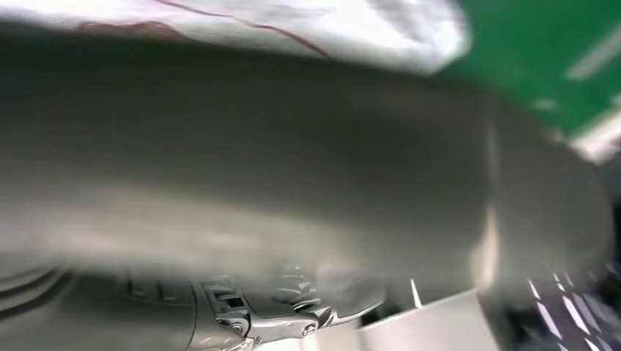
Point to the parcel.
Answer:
(293, 22)

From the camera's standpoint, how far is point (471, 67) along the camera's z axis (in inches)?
14.45
